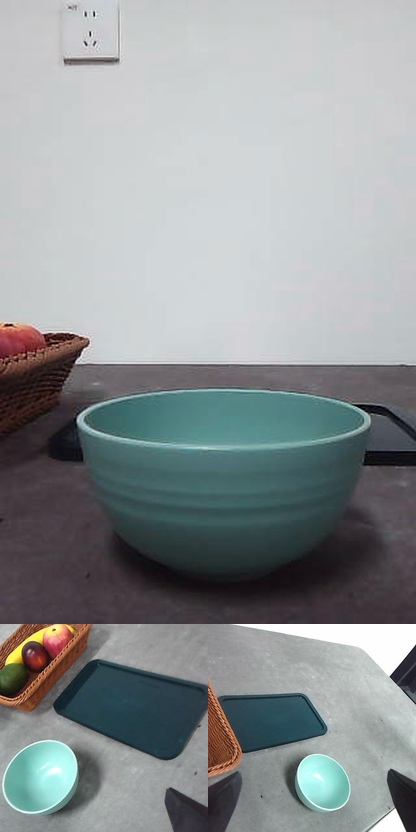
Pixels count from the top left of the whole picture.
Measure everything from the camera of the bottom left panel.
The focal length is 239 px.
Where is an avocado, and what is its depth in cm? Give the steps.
Location: (11, 678)
Edges: (1, 669), (20, 689)
Size in pixels = √((20 - 1)² + (689 - 669)²) = 28 px
Actual size ≈ 5.9 cm
Distance = focal length × actual size / size in pixels = 239 × 5.9 / 28 = 50.4 cm
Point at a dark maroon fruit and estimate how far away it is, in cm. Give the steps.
Location: (34, 655)
Edges: (24, 663), (45, 649)
Size in pixels = √((45 - 24)² + (663 - 649)²) = 25 px
Actual size ≈ 5.8 cm
Distance = focal length × actual size / size in pixels = 239 × 5.8 / 25 = 55.4 cm
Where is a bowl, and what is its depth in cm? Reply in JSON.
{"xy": [41, 776], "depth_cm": 41.0}
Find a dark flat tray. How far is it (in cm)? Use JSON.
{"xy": [136, 705], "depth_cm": 44.9}
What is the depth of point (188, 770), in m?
0.357
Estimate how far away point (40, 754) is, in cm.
40.0
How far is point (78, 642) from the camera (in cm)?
53.8
